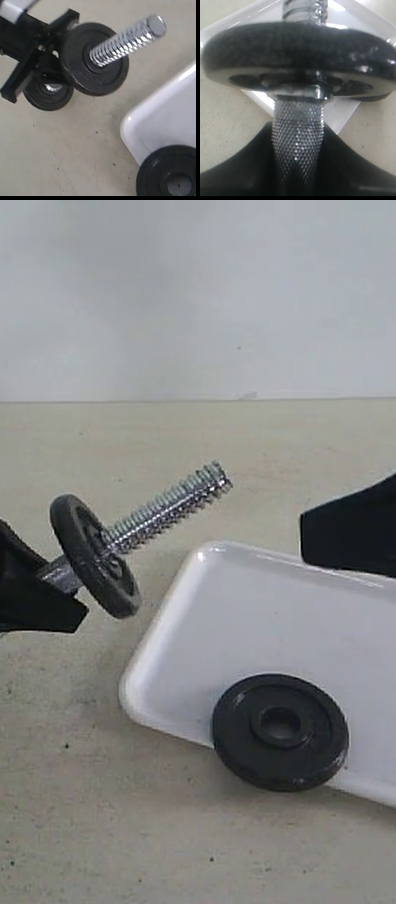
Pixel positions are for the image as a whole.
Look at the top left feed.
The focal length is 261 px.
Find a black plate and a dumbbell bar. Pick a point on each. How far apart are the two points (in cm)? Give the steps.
Black plate: at (174, 188), depth ≈ 28.6 cm
Dumbbell bar: at (125, 42), depth ≈ 24.8 cm
Gap across the image ≈ 16.3 cm
Depth gap = 28.6 − 24.8 = 3.8 cm
Total distance = √(gap across the image² + depth gap²) = √(16.3² + 3.8²) = 16.7 cm
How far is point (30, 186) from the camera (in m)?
0.417
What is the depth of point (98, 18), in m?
0.579
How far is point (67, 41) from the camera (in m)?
0.292
